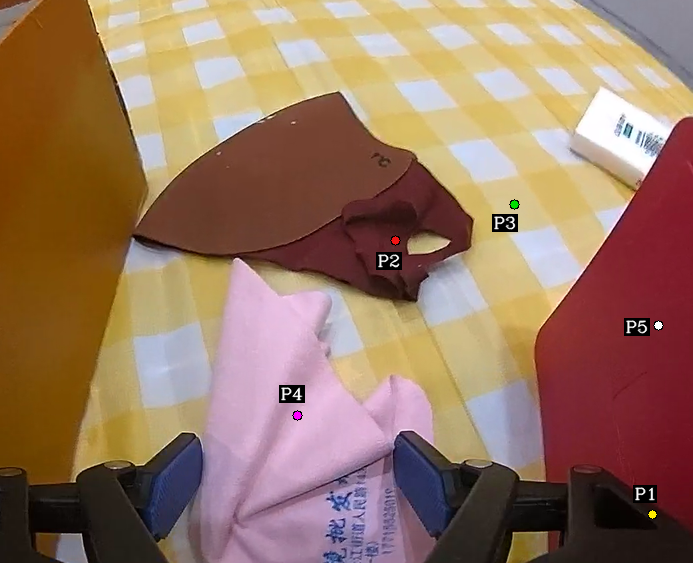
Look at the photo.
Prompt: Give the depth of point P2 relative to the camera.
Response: Approximately 20.7 cm

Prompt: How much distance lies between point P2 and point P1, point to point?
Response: Approximately 15.2 cm

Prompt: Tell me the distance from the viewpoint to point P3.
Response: Approximately 23.0 cm

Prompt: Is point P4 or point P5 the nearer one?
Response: Point P5

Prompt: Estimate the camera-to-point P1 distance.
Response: Approximately 7.2 cm

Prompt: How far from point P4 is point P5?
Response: Approximately 11.3 cm

